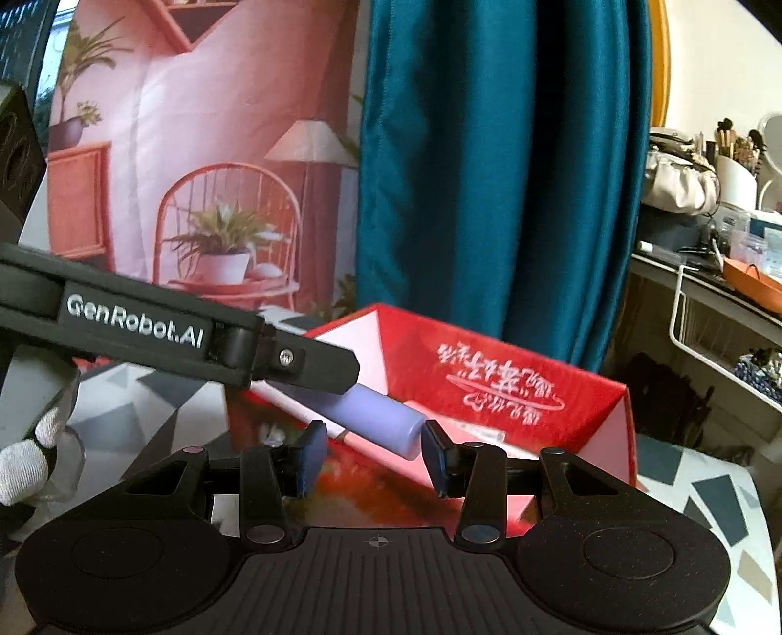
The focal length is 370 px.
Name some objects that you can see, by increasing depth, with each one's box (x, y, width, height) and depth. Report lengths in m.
1. teal curtain: [356, 0, 295, 371]; 0.382 m
2. red cardboard box: [254, 304, 382, 231]; 0.387 m

